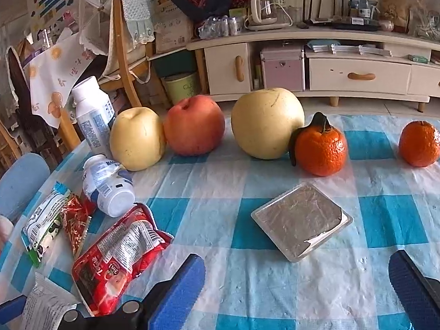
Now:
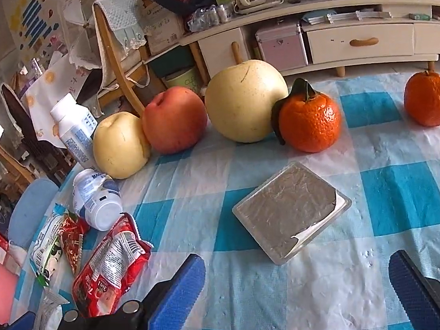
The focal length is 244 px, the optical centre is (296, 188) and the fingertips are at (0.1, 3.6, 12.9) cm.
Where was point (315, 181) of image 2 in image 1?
[324, 200]
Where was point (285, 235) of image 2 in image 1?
[298, 240]
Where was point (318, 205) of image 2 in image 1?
[327, 219]
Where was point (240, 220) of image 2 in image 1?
[258, 224]
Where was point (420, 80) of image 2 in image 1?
[415, 128]
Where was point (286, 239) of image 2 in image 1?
[300, 242]
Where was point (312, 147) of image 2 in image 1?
[321, 172]
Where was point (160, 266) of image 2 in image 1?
[175, 257]
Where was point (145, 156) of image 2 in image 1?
[160, 153]
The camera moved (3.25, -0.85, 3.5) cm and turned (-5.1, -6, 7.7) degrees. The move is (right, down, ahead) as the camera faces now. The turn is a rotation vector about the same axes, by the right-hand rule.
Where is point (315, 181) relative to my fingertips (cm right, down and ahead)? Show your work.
In image 1: (324, 200)
Lens distortion: small
Without the rotation = (324, 200) rotated by (5.1, 6, -7.7) degrees = (350, 173)
Shift in x = 350 − 315 = 35 px
Pixels from centre = 350 − 296 = 54 px
Depth = (focal length × move right − pixels from centre × move ahead) / shift = (244 × 3.25 − 54 × 3.5) / 35 = (793 − 189) / 35 = 604 / 35 = 17.3 cm
Right of the camera = (x − centre x) × depth / focal length = (315 − 296) × 17.3 / 244 = 1.3 cm
Down from the camera = (y − centre y) × depth / focal length = (181 − 188) × 17.3 / 244 = -0.5 cm
Offset = (right, down, depth) − fingertips = (1.3, -0.5, 17.3) − (0.1, 3.6, 12.9) = (1.2, -4.1, 4.4) cm
Would closing now pinch that exact spot? no
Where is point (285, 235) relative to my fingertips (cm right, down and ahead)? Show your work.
In image 1: (298, 240)
Lens distortion: small
Without the rotation = (298, 240) rotated by (5.1, 6, -7.7) degrees = (329, 216)
Shift in x = 329 − 285 = 44 px
Pixels from centre = 329 − 296 = 33 px
Depth = (focal length × move right − pixels from centre × move ahead) / shift = (244 × 3.25 − 33 × 3.5) / 44 = (793 − 115.5) / 44 = 677.5 / 44 = 15.4 cm
Right of the camera = (x − centre x) × depth / focal length = (285 − 296) × 15.4 / 244 = -0.7 cm
Down from the camera = (y − centre y) × depth / focal length = (235 − 188) × 15.4 / 244 = 3.0 cm
Offset = (right, down, depth) − fingertips = (-0.7, 3.0, 15.4) − (0.1, 3.6, 12.9) = (-0.8, -0.6, 2.5) cm
Would closing now pinch that exact spot? no
